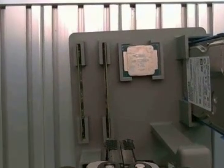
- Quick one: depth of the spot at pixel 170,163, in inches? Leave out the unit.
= 14.6
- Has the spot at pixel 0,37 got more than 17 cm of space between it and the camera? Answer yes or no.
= Yes.
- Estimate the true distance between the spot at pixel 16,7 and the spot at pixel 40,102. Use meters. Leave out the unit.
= 0.150
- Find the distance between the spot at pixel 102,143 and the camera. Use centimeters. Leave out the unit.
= 36.7
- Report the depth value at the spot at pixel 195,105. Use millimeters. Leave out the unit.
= 321
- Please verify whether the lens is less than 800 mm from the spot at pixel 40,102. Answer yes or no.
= Yes.
